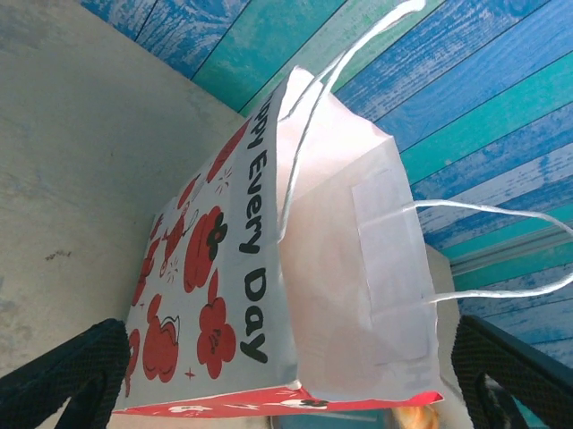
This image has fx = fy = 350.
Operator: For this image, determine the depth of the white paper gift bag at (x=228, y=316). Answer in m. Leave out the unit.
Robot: 0.179
